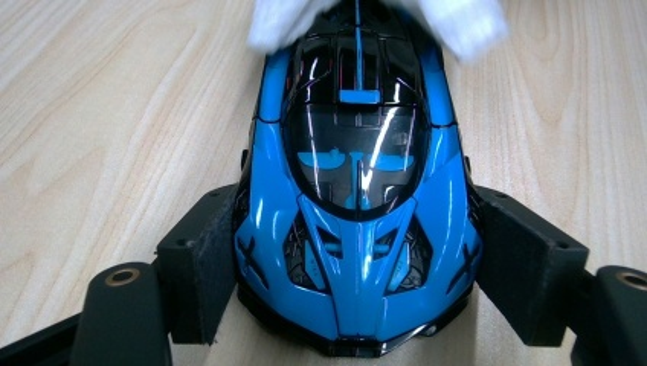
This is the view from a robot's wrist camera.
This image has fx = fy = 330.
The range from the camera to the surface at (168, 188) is 12 cm.
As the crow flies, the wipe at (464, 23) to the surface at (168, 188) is 11 cm.
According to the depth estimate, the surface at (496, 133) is 13 cm from the camera.
